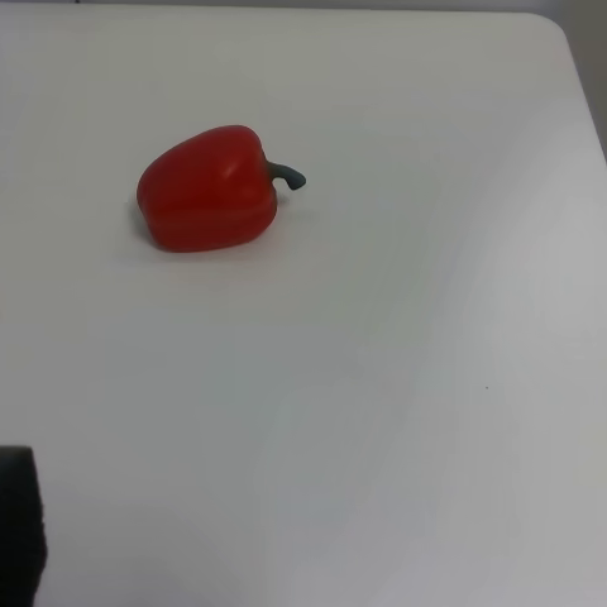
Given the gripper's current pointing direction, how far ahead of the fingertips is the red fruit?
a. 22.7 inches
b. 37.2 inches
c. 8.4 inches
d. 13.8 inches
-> d.
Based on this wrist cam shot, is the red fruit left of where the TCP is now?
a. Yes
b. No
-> a.
